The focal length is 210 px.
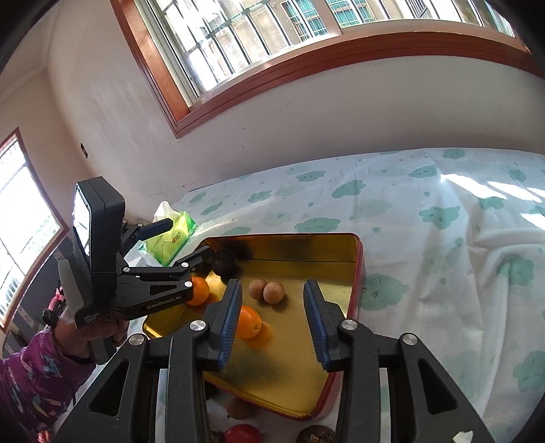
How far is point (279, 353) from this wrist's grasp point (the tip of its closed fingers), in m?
0.10

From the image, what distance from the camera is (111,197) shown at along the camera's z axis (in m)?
0.12

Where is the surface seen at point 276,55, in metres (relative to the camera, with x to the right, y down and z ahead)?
(0.017, -0.589, 0.515)

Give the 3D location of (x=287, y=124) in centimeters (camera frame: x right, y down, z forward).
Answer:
(4.9, -33.2, 58.6)

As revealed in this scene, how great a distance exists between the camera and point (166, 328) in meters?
0.25

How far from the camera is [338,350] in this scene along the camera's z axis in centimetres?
6.8

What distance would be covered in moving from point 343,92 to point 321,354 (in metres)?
0.58

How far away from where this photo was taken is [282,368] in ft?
0.56

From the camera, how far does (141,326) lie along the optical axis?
0.951 feet

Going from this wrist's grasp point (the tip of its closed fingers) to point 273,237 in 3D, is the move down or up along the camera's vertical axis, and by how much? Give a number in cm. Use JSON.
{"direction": "up", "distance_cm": 2.9}

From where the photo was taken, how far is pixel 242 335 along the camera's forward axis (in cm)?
20.0

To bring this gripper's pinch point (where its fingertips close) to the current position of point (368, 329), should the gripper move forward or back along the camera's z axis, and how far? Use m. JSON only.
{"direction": "back", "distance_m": 0.057}

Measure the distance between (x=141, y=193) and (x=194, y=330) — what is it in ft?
5.70

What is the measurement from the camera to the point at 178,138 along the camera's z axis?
32.99 inches

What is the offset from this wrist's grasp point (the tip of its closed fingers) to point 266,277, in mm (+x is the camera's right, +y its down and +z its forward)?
(-7, 24, 143)

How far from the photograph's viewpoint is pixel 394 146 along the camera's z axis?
47.0 centimetres

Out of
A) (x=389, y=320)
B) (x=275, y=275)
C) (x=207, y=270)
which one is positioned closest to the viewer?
(x=389, y=320)

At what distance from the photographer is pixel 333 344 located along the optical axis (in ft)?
0.23

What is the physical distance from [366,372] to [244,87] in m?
0.71

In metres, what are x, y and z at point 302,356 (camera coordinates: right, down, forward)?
(0.030, 0.118, 0.173)

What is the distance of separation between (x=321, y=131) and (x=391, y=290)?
512 mm

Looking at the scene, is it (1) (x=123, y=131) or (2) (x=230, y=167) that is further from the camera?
(1) (x=123, y=131)

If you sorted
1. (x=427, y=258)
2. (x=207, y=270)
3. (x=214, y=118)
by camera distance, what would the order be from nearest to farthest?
(x=427, y=258)
(x=207, y=270)
(x=214, y=118)

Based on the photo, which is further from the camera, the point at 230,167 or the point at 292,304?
the point at 230,167

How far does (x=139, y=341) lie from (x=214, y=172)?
90.5cm

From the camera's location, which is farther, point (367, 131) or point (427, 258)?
point (367, 131)

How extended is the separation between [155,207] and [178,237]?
1.28 metres
